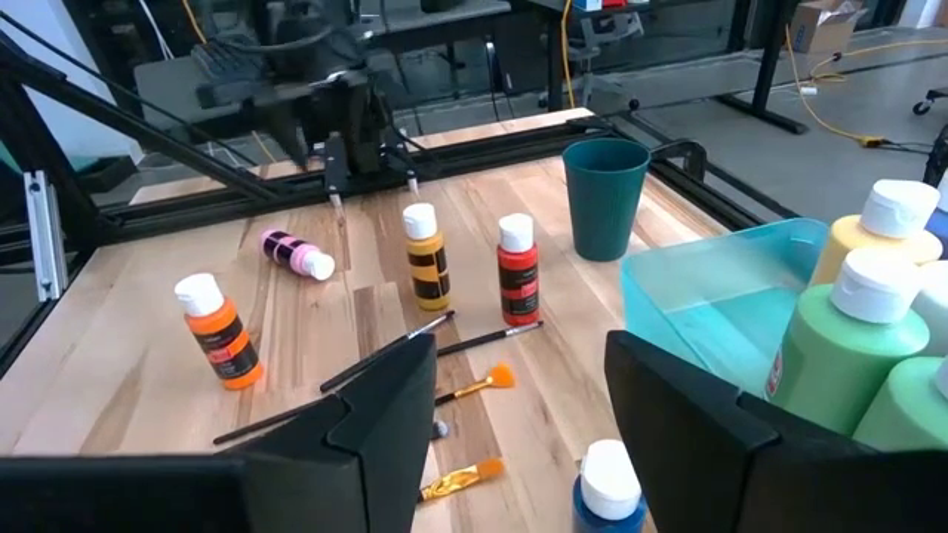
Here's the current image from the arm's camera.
Is the gripper's aim off the yellow bottle located at (427, 255) by no more than 0.05 metres? Reply YES or NO.
NO
gripper pushed 0.2 metres where it points... still short of the yellow bottle located at (427, 255)? Reply YES or NO.
YES
Is the separation between the red bottle located at (517, 267) and the tool tip below 0.1 metres? Reply YES or NO.
NO
